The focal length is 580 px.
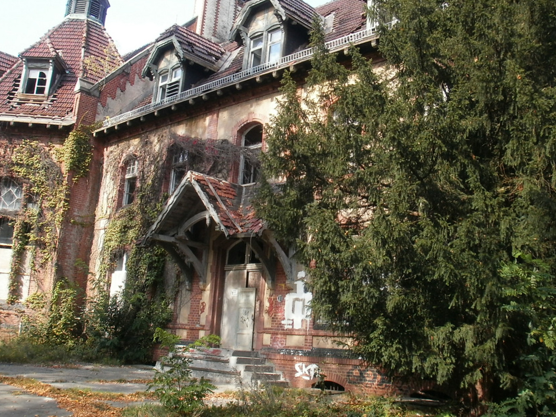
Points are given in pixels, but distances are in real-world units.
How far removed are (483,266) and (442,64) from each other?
337 centimetres

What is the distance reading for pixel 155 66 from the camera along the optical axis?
19.7 metres

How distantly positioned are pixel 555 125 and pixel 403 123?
5.98ft

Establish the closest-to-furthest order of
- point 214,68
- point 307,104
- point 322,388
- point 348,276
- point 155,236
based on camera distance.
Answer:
point 348,276 → point 307,104 → point 322,388 → point 155,236 → point 214,68

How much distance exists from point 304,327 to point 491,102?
7.16m

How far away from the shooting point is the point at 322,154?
899cm

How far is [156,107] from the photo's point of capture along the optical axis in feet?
60.3

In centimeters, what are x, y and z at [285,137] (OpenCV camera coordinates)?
(11, -116, 939)

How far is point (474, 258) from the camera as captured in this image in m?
6.87

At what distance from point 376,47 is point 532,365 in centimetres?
823

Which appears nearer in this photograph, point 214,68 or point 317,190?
point 317,190

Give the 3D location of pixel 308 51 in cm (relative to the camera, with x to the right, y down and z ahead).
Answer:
(76, -395, 1444)

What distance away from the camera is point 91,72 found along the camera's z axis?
22821 millimetres

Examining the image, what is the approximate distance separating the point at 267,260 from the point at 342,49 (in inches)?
212

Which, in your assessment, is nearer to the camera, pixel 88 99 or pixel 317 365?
pixel 317 365

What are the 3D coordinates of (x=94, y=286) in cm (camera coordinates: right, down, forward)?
(-620, 264, 1935)

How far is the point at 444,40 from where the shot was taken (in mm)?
8344

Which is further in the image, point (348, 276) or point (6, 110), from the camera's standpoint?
point (6, 110)

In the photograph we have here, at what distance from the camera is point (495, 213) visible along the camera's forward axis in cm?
723

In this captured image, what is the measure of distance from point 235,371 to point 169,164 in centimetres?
737

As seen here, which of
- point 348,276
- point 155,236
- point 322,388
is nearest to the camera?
point 348,276

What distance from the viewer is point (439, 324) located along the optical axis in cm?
754

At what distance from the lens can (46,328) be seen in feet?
61.3
